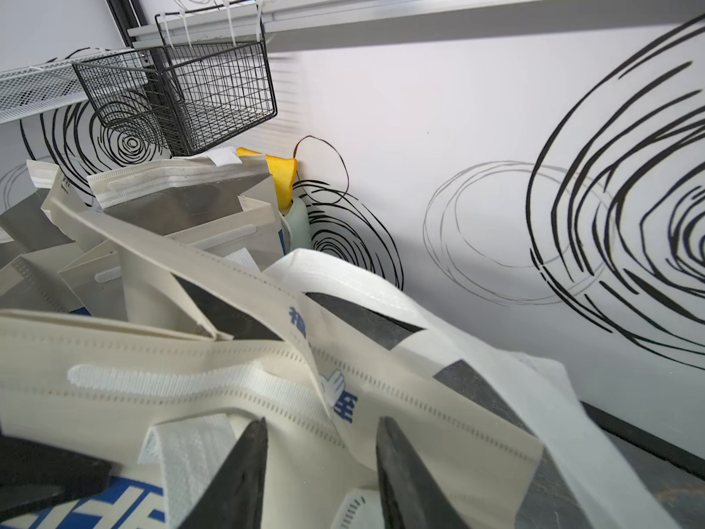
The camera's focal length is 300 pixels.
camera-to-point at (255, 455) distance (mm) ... 77
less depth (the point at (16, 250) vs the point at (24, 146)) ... point at (16, 250)
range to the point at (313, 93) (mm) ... 433
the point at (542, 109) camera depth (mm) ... 303
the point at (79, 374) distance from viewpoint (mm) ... 83
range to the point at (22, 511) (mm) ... 99
